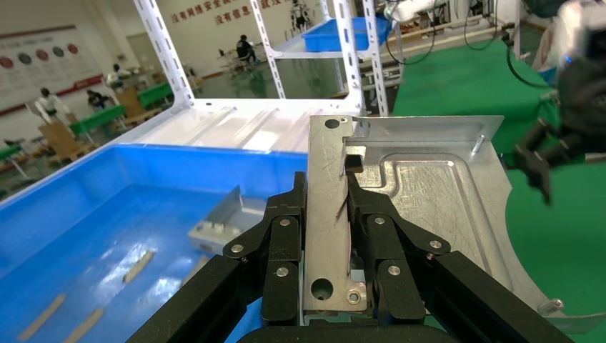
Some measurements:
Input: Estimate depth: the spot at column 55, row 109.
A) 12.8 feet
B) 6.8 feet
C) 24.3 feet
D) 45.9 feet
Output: A)
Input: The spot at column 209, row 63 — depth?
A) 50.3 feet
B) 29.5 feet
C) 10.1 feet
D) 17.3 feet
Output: D)
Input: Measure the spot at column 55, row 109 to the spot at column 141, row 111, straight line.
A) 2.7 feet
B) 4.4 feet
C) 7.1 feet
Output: B)
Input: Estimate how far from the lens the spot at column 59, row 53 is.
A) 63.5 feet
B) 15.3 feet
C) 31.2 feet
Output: B)
